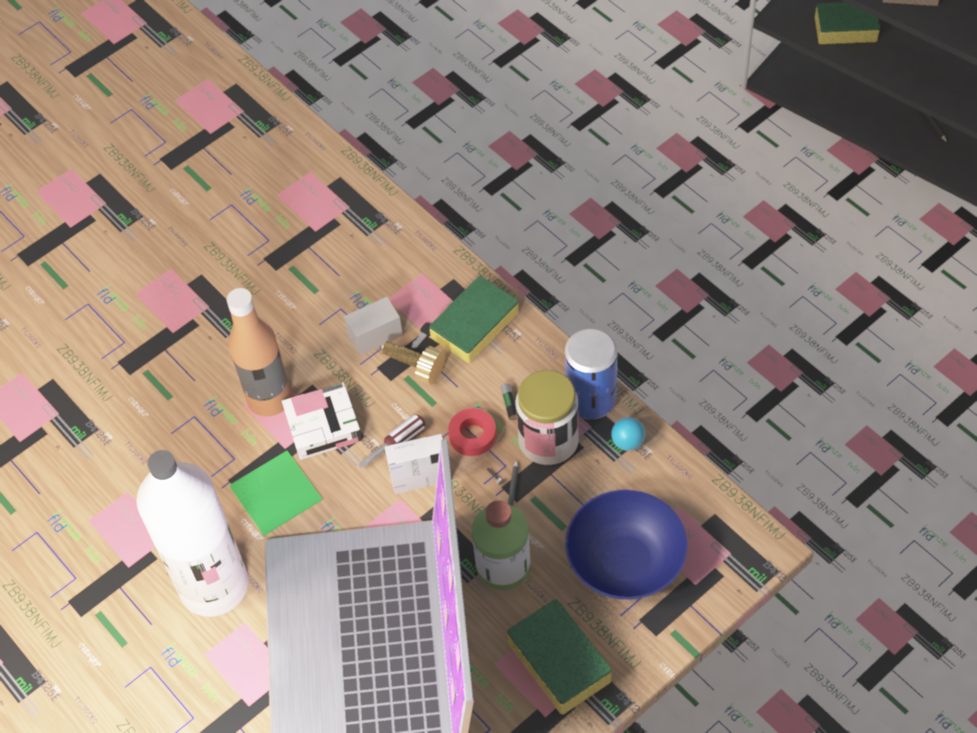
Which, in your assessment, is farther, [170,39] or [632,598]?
[170,39]

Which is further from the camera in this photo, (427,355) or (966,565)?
(966,565)

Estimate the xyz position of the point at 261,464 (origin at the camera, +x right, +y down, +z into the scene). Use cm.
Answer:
(-29.5, 12.8, 222.7)

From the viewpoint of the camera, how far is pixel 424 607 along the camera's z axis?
209.2 centimetres

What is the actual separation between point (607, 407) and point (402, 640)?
410mm

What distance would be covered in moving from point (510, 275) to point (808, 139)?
69.0 cm

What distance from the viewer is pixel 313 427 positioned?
7.276 ft

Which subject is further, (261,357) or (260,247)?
(260,247)

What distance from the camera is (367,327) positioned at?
7.482ft

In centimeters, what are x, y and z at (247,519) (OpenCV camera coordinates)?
(-30.8, 19.5, 218.5)

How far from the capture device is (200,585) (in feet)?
6.69

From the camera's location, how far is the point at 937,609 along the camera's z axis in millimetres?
2924

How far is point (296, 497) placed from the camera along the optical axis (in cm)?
219.5

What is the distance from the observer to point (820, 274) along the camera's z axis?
10.862 feet

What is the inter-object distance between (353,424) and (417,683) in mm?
362

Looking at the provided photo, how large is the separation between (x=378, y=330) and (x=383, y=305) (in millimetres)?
36

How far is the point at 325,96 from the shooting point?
11.884ft

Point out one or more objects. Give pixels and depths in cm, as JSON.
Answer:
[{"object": "key", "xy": [422, 335], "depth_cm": 232.1}, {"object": "box", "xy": [414, 463], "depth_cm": 214.1}]
